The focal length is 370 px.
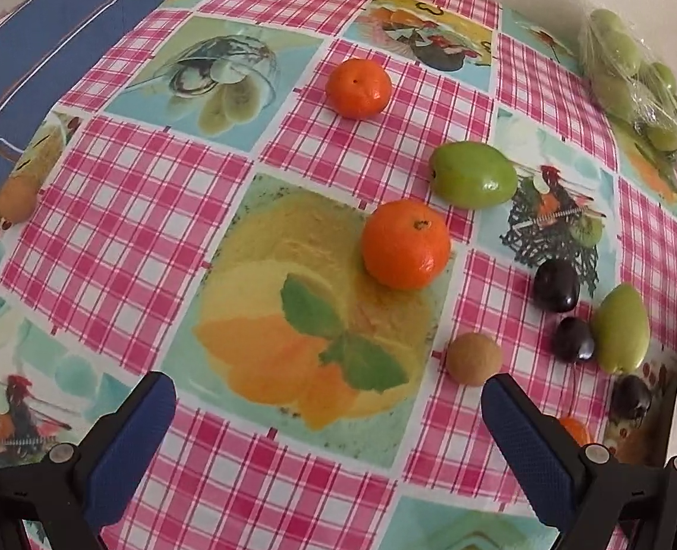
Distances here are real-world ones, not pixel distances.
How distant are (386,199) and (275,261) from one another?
68 millimetres

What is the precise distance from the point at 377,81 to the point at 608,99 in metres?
0.243

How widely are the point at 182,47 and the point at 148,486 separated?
0.279 m

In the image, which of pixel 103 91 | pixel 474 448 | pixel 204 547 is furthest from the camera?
pixel 103 91

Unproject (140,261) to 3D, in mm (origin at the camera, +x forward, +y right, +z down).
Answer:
(164, -99, -6)

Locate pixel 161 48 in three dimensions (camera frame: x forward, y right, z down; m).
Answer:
(0.211, -0.131, -0.170)

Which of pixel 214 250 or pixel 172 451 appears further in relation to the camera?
pixel 214 250

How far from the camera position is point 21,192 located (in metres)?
0.147

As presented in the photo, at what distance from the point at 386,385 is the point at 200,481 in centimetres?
9.6

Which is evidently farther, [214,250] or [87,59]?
[87,59]

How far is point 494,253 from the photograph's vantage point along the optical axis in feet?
0.625

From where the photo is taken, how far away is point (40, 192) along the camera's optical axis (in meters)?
0.167

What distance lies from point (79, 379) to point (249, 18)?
0.274 metres

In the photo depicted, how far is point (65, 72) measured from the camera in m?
0.199

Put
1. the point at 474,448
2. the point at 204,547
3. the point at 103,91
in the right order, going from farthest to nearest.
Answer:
the point at 103,91 → the point at 474,448 → the point at 204,547

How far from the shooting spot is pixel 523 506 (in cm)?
14.7

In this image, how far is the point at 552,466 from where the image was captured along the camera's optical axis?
0.065 metres

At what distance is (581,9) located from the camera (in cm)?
26.0

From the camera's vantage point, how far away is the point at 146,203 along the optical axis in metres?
0.174

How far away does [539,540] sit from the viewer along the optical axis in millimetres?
141

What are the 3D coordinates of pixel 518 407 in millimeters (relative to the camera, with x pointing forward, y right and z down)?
(86, 49, 36)

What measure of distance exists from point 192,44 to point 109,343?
0.214m

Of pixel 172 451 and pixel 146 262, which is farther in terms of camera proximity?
pixel 146 262
